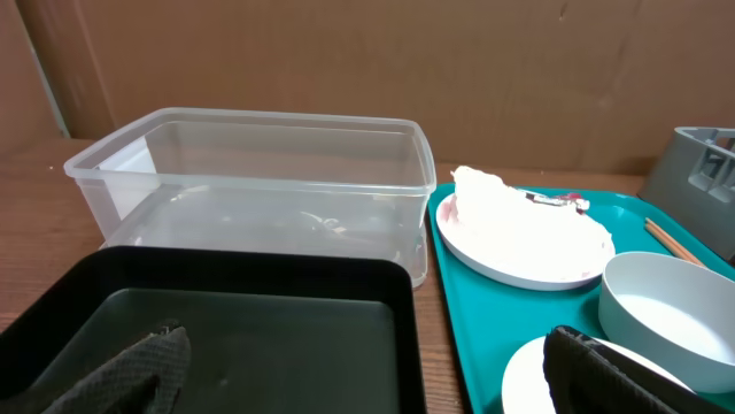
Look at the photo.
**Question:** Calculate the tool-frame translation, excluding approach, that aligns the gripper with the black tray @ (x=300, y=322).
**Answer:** left 5.5 cm; down 14.8 cm

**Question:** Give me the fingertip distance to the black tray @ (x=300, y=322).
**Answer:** ~22.8 cm

